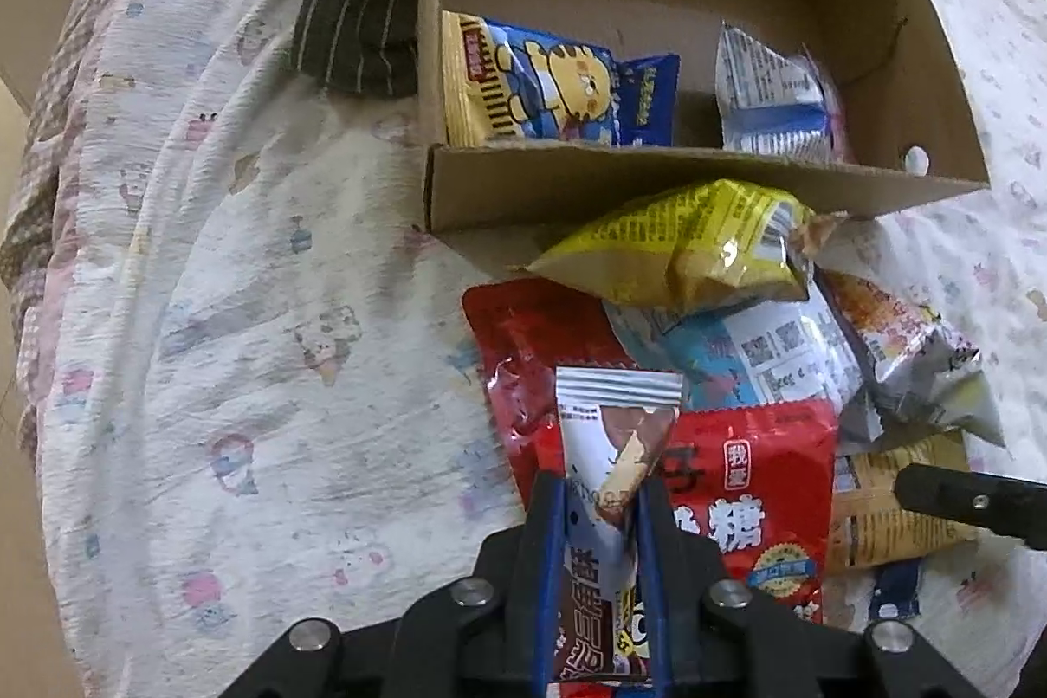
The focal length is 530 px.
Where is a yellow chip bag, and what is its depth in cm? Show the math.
Location: (699, 246)
Edge pixels: (675, 192), (688, 311)
Size in pixels = √((688 - 675)² + (311 - 192)²) = 120 px
Real size ≈ 4.0 cm
Distance from the camera = focal length × real size / size in pixels = 530 × 4.0 / 120 = 17.7 cm
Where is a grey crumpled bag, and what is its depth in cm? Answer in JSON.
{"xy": [920, 371], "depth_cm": 20.9}
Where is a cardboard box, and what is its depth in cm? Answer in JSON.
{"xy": [594, 178], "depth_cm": 17.6}
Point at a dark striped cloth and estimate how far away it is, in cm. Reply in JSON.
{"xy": [359, 16], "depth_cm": 20.3}
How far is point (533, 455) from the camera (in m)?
0.197
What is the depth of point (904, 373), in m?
0.197
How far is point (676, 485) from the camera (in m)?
0.176
